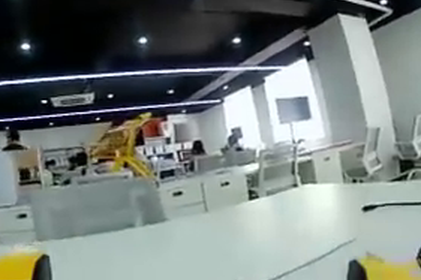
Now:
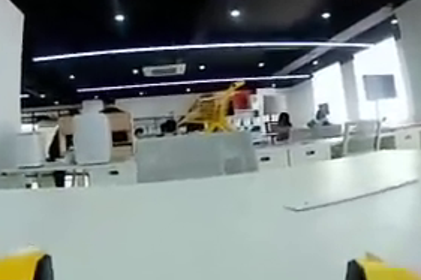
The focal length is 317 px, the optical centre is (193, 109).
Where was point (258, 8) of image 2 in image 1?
[168, 34]
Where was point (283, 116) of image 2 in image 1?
[197, 144]
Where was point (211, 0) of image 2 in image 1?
[121, 27]
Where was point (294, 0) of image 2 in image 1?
[205, 26]
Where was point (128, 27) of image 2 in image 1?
[35, 56]
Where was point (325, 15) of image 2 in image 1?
[236, 40]
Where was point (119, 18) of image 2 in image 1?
[25, 47]
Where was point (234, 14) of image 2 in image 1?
[143, 41]
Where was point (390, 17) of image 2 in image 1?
[302, 39]
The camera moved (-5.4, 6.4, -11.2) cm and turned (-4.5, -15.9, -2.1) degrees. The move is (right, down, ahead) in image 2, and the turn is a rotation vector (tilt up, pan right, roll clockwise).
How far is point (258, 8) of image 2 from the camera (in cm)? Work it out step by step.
Same point in image 1: (168, 34)
Lens distortion: too large to triangulate
Depth by eye ≈ 463.2 cm
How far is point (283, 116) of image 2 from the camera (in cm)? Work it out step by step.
Same point in image 1: (197, 144)
Lens distortion: small
Corrected for the turn = (197, 144) rotated by (4.5, 15.9, 2.1) degrees = (286, 122)
Disparity in y = 122 - 116 = 6 px, too small to triangulate
Depth by eye ≈ 532.2 cm
